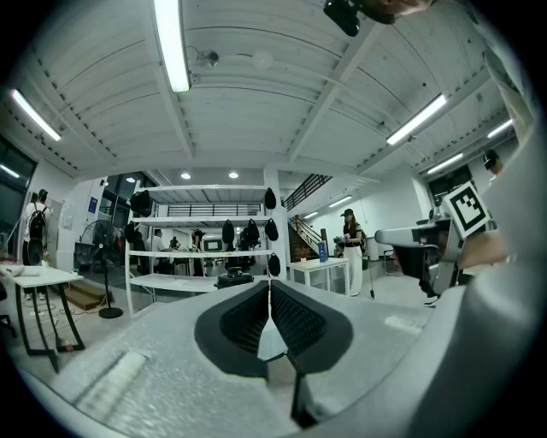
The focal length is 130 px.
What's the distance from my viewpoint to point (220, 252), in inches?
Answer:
Depth: 55.3 in.
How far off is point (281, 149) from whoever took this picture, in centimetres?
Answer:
The camera is 242.2 cm from point (281, 149).
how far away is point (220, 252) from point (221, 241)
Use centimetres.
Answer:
Straight line: 23.4 cm.
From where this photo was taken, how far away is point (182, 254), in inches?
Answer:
It's 51.0 in away.
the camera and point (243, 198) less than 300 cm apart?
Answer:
Yes
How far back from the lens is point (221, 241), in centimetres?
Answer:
Point (221, 241) sits about 161.1 cm away.
